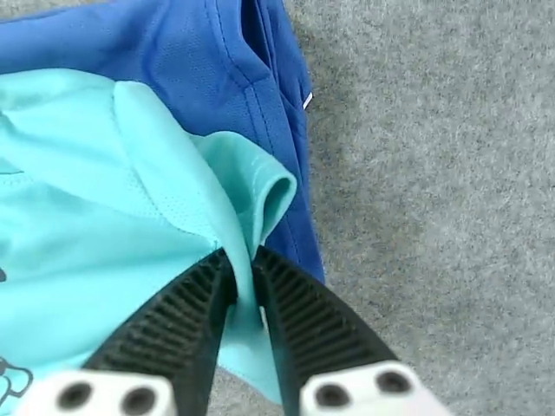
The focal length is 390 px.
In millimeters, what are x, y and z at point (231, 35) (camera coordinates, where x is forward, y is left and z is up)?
(151, 15, 64)

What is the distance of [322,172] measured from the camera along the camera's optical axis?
8.98 inches

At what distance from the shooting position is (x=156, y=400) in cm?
7.4

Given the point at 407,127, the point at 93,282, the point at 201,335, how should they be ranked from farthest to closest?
the point at 407,127, the point at 93,282, the point at 201,335

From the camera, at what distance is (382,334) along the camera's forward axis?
248 mm

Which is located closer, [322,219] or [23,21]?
[23,21]

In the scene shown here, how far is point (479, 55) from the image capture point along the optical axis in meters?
0.221

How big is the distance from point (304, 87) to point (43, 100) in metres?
0.110

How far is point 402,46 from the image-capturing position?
21.8 cm

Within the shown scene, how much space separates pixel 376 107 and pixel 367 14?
1.94 inches

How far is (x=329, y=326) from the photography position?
0.096m

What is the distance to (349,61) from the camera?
21.8 centimetres

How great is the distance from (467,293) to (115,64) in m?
0.236

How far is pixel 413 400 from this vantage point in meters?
0.074

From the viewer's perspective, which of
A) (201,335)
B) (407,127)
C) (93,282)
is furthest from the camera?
(407,127)

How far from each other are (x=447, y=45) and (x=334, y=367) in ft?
0.657

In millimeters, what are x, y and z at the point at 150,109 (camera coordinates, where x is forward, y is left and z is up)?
(143, 44, 34)

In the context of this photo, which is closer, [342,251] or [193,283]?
[193,283]

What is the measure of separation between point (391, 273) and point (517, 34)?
0.153m

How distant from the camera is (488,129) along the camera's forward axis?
0.750 feet

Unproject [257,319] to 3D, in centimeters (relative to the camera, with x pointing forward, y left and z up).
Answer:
(13.3, 0.5, -3.9)

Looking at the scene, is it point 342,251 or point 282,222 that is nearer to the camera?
point 282,222
